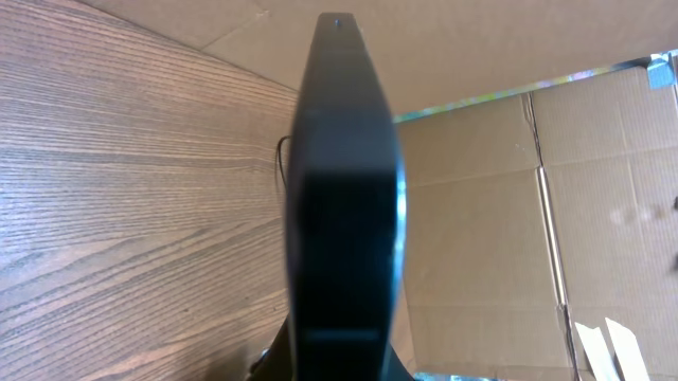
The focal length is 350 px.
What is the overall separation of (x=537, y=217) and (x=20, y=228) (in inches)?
41.91

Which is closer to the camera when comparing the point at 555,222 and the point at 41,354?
the point at 41,354

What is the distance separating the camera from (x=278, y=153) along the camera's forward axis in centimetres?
62.7

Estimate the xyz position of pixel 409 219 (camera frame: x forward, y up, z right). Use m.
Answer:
(1.129, -0.093, 0.227)

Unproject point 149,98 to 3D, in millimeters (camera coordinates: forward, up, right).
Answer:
(417, 112, -232)

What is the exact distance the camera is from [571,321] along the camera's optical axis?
926 mm

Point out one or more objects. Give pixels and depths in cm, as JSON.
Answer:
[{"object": "phone", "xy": [344, 212], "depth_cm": 4.5}]

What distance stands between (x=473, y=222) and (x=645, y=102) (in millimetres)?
517

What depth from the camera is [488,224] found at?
1.02 metres

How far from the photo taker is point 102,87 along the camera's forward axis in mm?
368

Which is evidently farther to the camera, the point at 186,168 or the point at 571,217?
the point at 571,217

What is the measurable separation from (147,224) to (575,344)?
107.8 cm

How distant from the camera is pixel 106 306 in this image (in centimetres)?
33.8

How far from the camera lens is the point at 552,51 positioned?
2.365 ft

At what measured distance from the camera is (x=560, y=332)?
93.7cm

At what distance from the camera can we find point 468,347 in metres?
1.04

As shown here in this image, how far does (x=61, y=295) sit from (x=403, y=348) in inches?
36.66

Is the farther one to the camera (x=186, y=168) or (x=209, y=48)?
(x=209, y=48)
